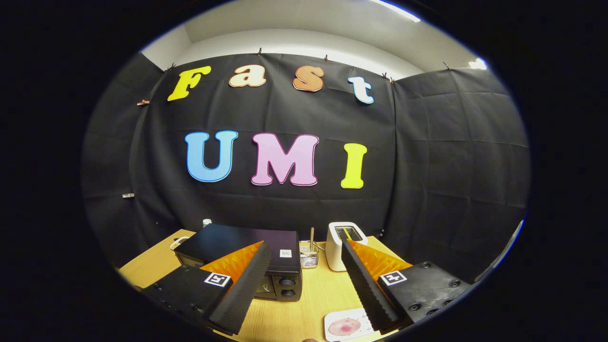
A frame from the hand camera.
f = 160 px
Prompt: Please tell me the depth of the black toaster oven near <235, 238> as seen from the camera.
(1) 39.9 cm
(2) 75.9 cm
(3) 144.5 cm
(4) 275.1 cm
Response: 1

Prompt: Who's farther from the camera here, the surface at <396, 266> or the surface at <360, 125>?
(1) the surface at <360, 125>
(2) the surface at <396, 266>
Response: 1

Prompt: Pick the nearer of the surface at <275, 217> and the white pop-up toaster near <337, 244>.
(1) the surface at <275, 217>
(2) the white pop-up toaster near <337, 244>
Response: 2

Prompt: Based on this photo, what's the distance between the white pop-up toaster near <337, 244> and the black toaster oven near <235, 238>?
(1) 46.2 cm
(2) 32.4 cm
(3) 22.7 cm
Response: 2

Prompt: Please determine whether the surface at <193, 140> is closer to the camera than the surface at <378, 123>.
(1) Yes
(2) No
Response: 1

